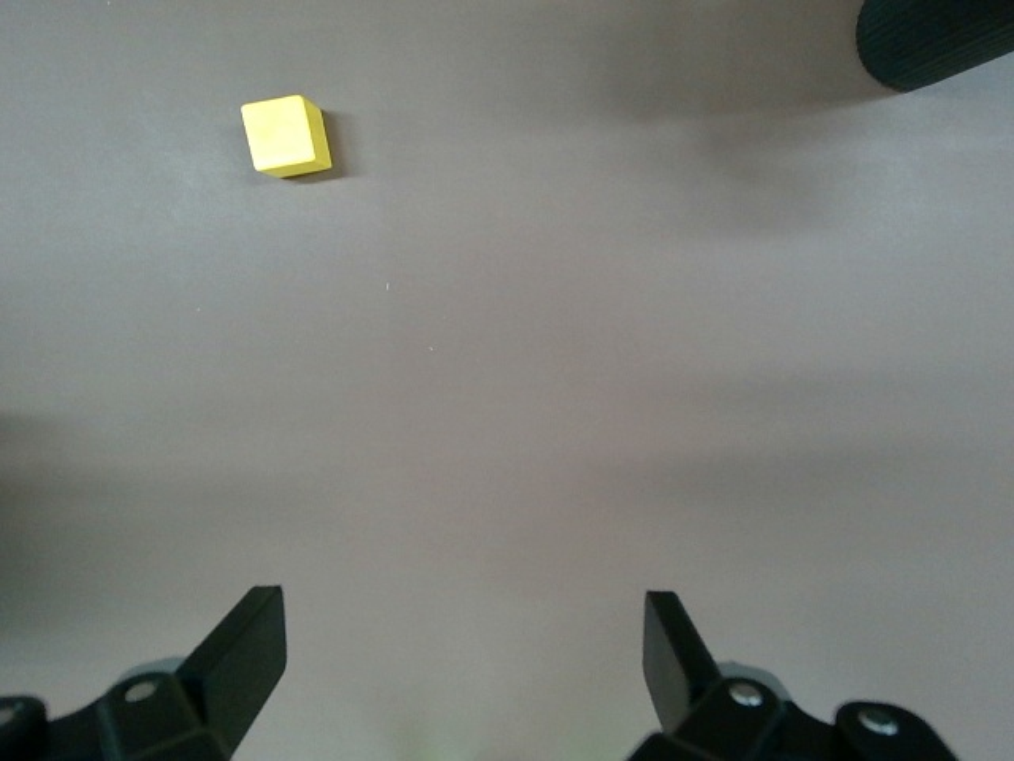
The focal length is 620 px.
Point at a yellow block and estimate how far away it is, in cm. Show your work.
Pixel: (287, 135)
Opposite edges: (249, 144), (324, 129)
Size in the image = sqrt((324 - 249)^2 + (144 - 129)^2) = 76 px
Actual size ≈ 5.9 cm
Depth = focal length * actual size / size in the image = 620 * 5.9 / 76 = 48.1 cm
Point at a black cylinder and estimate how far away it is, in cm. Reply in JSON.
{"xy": [913, 43], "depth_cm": 44.1}
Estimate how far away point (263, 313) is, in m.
0.547
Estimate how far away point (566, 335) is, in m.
0.551
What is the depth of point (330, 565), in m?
0.601
